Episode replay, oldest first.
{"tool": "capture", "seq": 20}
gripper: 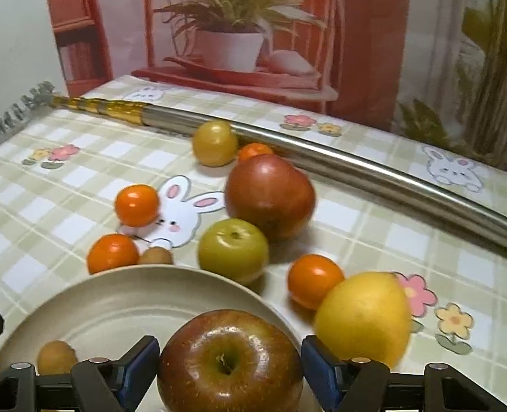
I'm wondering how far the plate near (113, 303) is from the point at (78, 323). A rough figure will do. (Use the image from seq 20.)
0.03 meters

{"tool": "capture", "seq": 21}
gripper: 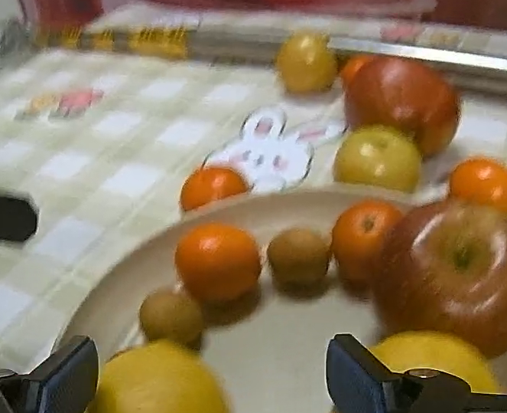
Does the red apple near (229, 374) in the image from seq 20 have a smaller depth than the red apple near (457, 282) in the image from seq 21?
yes

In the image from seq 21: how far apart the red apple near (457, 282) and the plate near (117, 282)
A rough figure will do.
0.15 meters

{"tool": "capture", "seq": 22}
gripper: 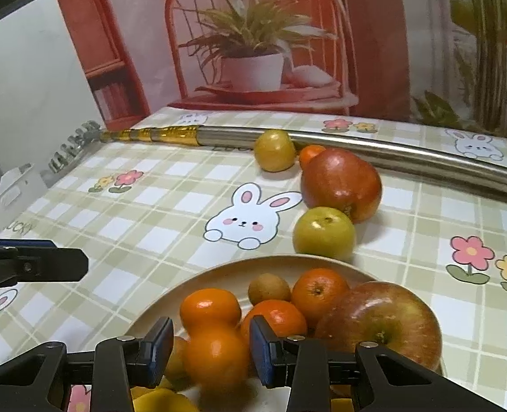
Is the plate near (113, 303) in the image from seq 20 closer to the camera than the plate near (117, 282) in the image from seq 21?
yes

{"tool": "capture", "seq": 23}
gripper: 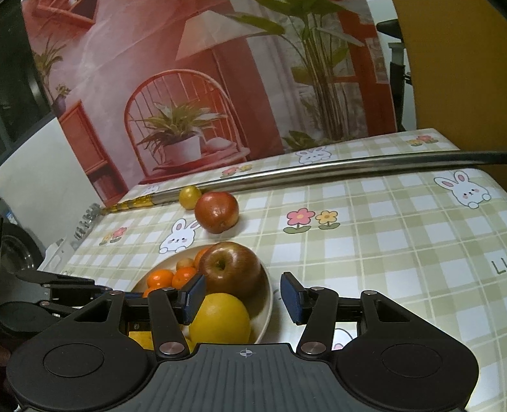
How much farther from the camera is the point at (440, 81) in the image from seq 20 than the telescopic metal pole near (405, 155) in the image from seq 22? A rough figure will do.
0.22 meters

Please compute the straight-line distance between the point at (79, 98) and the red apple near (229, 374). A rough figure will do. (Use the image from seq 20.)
0.53 meters

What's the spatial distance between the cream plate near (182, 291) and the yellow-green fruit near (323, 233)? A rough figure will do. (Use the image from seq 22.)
0.11 meters

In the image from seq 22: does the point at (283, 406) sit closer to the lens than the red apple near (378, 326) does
no

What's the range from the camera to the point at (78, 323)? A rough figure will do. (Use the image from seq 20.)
0.21 meters

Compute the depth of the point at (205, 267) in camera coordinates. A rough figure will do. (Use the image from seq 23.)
0.23 meters

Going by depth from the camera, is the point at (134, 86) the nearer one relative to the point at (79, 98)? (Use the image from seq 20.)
no

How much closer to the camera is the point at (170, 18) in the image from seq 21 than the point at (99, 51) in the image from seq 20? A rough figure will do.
0.11 meters

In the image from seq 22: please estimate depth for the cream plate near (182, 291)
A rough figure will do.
0.22 meters

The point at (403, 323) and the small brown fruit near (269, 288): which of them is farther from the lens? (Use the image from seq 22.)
the small brown fruit near (269, 288)

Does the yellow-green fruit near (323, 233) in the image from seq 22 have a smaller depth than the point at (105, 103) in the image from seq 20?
yes

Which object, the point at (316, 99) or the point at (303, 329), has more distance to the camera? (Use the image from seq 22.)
the point at (316, 99)

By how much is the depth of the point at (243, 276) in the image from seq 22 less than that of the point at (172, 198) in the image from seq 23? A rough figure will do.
0.29 meters

